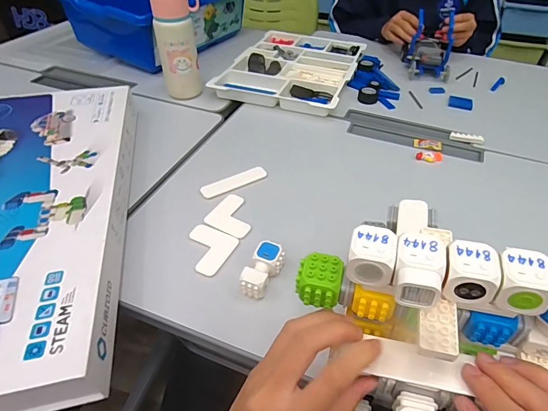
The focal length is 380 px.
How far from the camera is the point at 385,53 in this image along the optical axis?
1008 mm

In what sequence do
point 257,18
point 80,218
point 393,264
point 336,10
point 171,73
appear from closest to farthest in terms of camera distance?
point 393,264 < point 80,218 < point 171,73 < point 336,10 < point 257,18

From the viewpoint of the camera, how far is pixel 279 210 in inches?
21.84

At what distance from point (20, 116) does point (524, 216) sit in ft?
2.686

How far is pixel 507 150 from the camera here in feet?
2.146

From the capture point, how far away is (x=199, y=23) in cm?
93.0

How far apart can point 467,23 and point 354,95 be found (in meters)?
0.372

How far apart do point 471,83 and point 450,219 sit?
46.2 centimetres

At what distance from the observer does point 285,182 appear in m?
0.599

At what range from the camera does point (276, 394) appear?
0.234 metres

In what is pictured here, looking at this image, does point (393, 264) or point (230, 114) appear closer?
point (393, 264)

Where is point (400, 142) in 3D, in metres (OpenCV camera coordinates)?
(0.231, -0.115, 0.676)

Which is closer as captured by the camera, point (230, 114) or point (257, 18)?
point (230, 114)

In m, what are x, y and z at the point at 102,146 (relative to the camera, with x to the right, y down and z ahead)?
(-0.253, -0.088, 0.578)

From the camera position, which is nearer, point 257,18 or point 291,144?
point 291,144

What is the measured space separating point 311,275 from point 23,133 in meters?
0.556

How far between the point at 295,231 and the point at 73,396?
12.19 inches

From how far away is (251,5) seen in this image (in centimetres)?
145.3

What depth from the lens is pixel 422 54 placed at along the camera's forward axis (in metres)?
0.876

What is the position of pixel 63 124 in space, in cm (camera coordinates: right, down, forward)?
(-33.6, -13.0, 62.5)

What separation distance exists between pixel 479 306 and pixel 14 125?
0.700m

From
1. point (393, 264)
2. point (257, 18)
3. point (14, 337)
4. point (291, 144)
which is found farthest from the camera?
point (257, 18)

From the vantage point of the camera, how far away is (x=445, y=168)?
619mm
